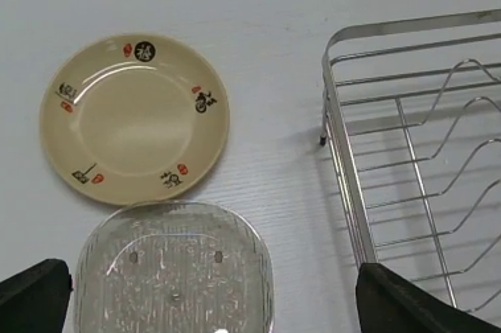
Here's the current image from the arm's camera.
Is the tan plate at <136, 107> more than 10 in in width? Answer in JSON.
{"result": false}
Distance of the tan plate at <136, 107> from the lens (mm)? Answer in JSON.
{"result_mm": 435}
